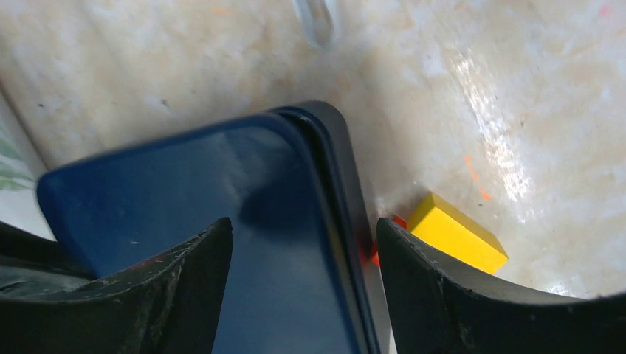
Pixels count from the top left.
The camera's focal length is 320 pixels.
**In a horizontally flipped, selfie-style version of this photo, is the yellow block @ 440,225 on the left or right?**
Left

**To check whether a tray fits between them, you run a ruler from the yellow block @ 440,225 toward the blue lid @ 136,198. Which way in the picture does it point, right or left?**
Left

